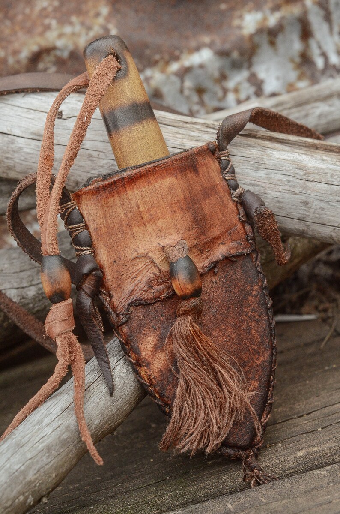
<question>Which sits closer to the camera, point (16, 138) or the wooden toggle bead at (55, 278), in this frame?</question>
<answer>The wooden toggle bead at (55, 278)</answer>
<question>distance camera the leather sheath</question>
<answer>38.3 centimetres</answer>
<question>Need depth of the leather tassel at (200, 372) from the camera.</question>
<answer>37.2 centimetres</answer>
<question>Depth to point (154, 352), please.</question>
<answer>38.0 centimetres</answer>
